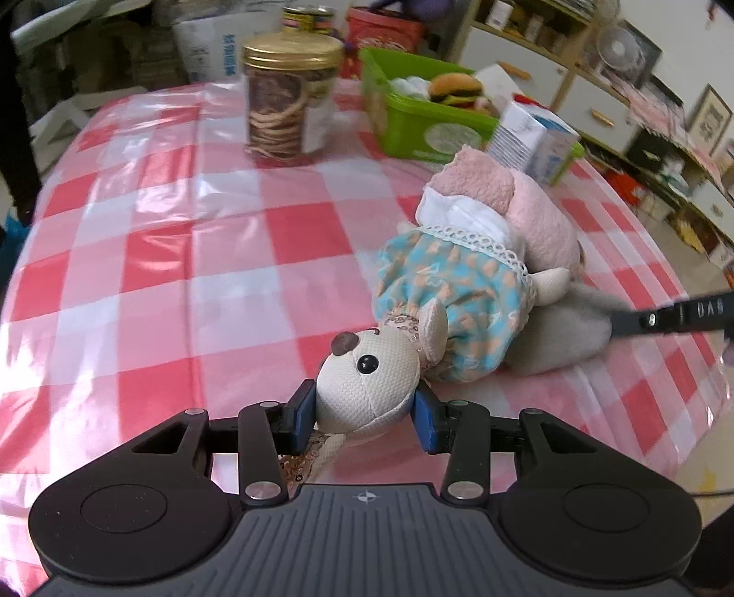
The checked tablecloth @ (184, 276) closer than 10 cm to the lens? No.
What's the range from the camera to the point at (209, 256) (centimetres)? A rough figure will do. 21 cm.
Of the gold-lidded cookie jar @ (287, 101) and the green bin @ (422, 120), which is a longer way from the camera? The green bin.
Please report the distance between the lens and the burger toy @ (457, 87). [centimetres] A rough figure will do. 31 cm.
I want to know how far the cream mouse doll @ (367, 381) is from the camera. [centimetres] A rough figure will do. 13 cm.
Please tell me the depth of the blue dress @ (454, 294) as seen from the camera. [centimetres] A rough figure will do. 16 cm.
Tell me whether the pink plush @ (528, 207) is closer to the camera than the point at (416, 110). Yes.
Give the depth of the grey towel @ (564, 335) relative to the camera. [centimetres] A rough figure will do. 20 cm.
